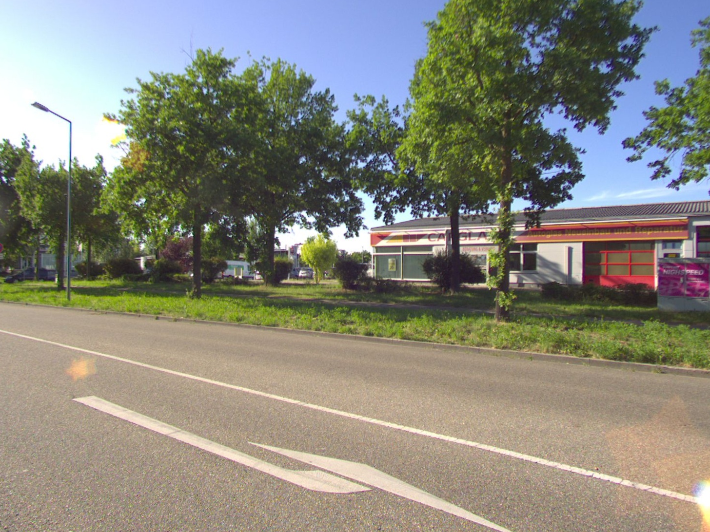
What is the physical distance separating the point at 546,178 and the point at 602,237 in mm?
9577

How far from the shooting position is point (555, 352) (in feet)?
31.6

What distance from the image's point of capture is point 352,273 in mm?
26124

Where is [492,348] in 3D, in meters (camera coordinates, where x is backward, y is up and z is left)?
(-10.22, -1.63, -2.79)

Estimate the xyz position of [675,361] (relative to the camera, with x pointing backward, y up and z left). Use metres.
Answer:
(-8.81, -1.58, -5.45)

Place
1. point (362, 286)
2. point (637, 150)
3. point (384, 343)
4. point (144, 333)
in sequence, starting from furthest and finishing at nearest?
point (362, 286)
point (637, 150)
point (144, 333)
point (384, 343)

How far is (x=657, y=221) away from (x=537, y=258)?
1113 centimetres

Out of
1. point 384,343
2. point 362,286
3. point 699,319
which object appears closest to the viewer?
point 384,343

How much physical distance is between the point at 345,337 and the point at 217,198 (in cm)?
736

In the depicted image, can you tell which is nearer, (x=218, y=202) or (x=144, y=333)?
(x=144, y=333)

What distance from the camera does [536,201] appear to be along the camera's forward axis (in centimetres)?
1919

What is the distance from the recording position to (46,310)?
1935cm

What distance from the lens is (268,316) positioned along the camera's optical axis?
14538 millimetres

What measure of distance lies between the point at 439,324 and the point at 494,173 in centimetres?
442

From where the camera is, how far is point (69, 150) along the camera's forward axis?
21397 mm

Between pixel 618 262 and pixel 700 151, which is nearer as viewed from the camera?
pixel 700 151

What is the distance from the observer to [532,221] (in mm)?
19315

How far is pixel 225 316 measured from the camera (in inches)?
583

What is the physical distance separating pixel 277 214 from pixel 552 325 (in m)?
11.9

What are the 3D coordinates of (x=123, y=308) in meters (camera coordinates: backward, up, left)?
(-18.18, -1.59, 8.97)

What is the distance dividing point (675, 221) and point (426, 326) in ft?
70.3

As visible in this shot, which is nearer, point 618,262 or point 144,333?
point 144,333

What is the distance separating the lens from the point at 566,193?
64.1 feet
